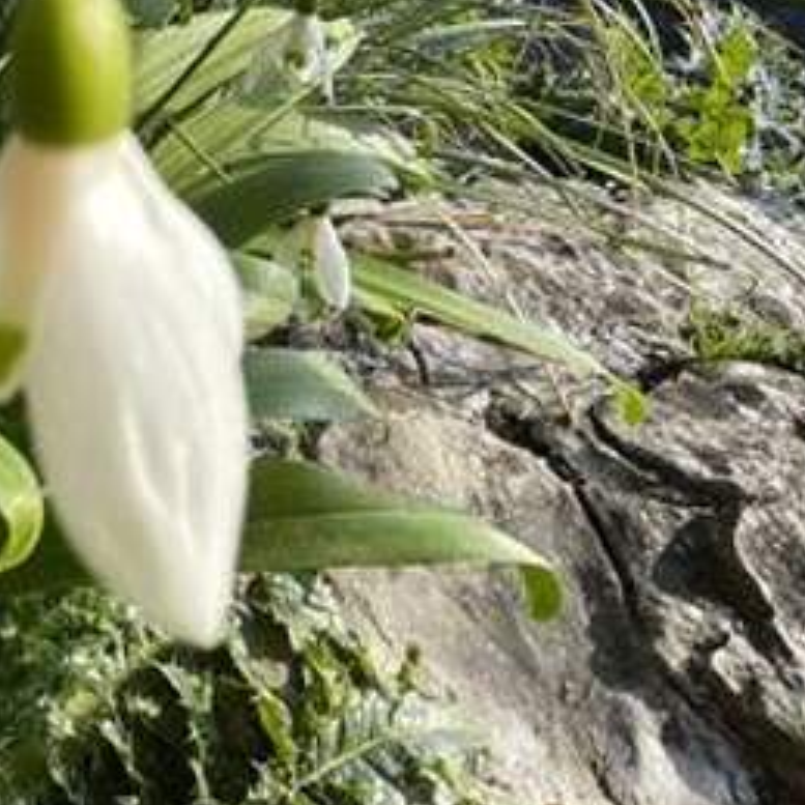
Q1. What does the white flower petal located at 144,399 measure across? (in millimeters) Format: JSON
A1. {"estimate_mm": 11}

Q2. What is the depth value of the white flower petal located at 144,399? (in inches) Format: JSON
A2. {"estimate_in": 5.0}

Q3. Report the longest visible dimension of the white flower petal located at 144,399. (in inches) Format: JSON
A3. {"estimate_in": 1.0}

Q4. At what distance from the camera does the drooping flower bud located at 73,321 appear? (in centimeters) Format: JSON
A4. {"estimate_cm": 12.7}

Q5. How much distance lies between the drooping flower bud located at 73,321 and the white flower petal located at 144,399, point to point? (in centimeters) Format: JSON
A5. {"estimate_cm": 0.6}

